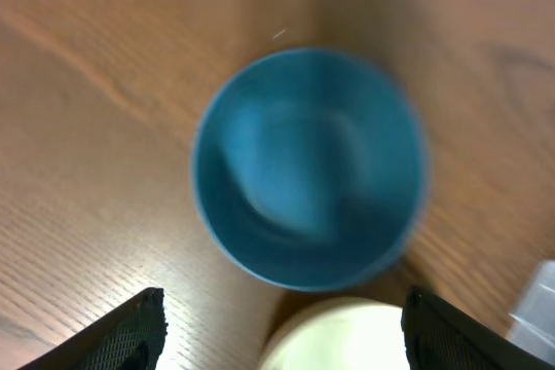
Lateral shift needed to align the end effector with the blue bowl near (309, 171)?
Answer: right: 30 millimeters
how much further forward from the jaw tips to the blue bowl
Answer: around 201 millimeters
